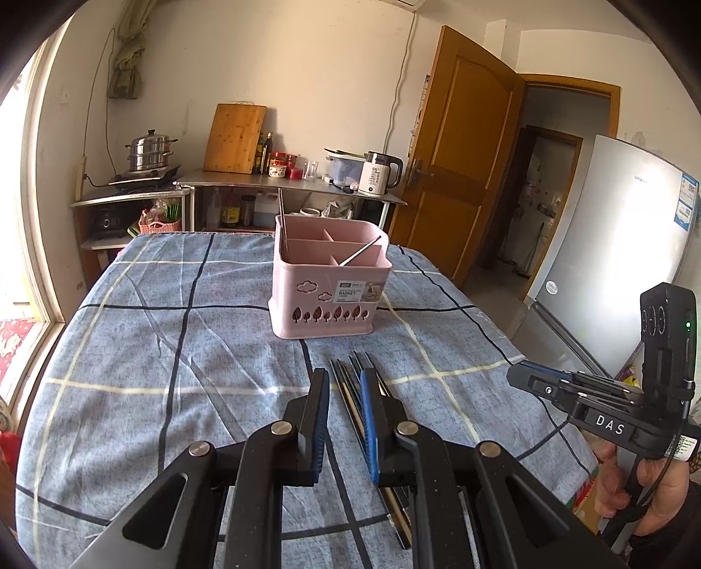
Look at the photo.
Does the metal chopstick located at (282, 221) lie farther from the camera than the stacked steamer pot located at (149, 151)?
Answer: no
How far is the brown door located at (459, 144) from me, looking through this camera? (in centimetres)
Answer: 134.9 centimetres
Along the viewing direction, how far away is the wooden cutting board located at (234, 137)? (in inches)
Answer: 49.4 inches
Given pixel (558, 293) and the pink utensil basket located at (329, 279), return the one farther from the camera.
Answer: pixel (558, 293)
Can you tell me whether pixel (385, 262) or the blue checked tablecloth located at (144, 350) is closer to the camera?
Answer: the blue checked tablecloth located at (144, 350)
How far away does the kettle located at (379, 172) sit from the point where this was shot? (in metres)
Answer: 1.259 metres
